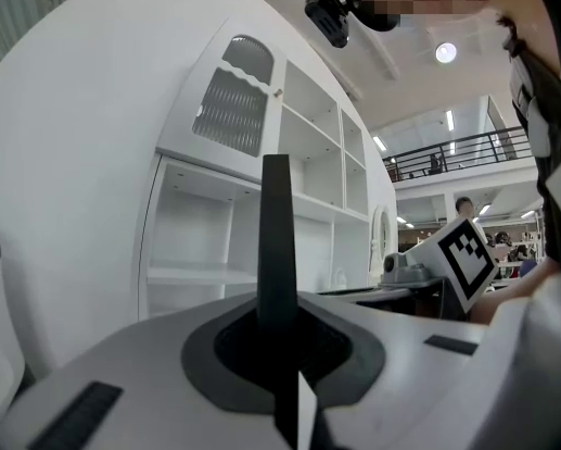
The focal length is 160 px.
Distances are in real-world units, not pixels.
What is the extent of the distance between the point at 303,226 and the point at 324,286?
0.43 m

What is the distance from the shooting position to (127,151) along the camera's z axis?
1.093ft

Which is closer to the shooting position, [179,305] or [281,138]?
[179,305]

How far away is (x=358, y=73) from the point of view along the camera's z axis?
2.88 meters

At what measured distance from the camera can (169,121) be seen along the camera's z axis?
0.26 meters

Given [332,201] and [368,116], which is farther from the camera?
[368,116]

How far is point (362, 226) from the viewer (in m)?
0.91

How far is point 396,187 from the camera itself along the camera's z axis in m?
3.67

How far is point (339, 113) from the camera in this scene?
75.0cm

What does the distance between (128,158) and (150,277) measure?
13.82 inches

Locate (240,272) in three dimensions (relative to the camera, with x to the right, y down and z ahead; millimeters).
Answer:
(-114, 136, 453)

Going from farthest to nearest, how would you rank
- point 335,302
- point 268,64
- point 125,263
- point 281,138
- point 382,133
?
1. point 382,133
2. point 281,138
3. point 268,64
4. point 125,263
5. point 335,302

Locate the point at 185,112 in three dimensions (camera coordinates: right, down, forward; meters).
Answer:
(-0.212, -0.247, 0.282)

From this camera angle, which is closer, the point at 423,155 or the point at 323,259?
the point at 323,259

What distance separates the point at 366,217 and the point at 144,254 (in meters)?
0.94

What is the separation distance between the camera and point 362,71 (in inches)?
109.74

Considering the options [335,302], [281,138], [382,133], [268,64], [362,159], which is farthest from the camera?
[382,133]

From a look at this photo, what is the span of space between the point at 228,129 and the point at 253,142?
7.4 cm

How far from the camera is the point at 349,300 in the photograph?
11.7 cm

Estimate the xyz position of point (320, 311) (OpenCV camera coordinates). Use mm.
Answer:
(22, 47, 82)

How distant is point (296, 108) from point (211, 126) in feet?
2.37

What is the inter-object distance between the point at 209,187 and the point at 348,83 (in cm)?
491.5

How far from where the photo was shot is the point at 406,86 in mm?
2714
